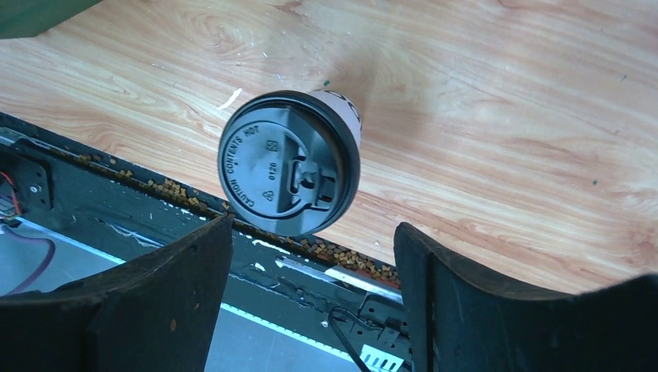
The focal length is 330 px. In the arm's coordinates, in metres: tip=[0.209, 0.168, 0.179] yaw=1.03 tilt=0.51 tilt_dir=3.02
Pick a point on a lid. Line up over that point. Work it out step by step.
Lid: pixel (289, 160)
Going straight down, the gripper lands at: (331, 188)
Error right in the picture ≈ -0.026 m
Error up in the picture ≈ 0.014 m
Picture right, in the arm's axes = (cos(yaw), sin(yaw)) = (cos(1.03), sin(1.03)) = (0.515, 0.857)
Picture up, in the arm's axes = (-sin(yaw), cos(yaw)) = (-0.857, 0.515)
Move = error right × picture right + error up × picture up = -0.026 × (0.515, 0.857) + 0.014 × (-0.857, 0.515) = (-0.025, -0.015) m
Goal = tip + move = (0.209, 0.168) + (-0.025, -0.015) = (0.184, 0.153) m
Length of the move = √((-0.025)² + (-0.015)²) = 0.029 m
Lined up to begin with (within 0.02 m)? 0.029 ≥ 0.02, so no
